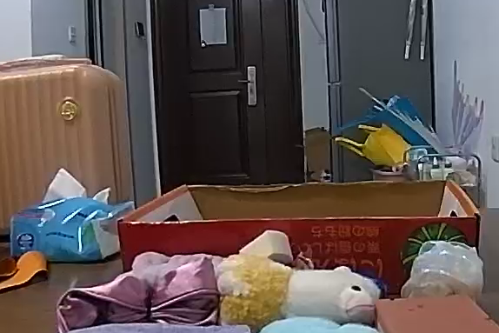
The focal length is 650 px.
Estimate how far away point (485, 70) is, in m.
2.238
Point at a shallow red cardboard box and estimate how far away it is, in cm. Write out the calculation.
Location: (371, 225)
Edge pixels: (120, 241), (478, 236)
Apparent size = sqrt((478 - 120)^2 + (241 - 236)^2) = 358 px
Actual size ≈ 32.5 cm
Distance = focal length * actual size / apparent size = 650 * 32.5 / 358 = 59.0 cm
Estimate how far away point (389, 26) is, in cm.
325.8
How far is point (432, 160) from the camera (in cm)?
236.3
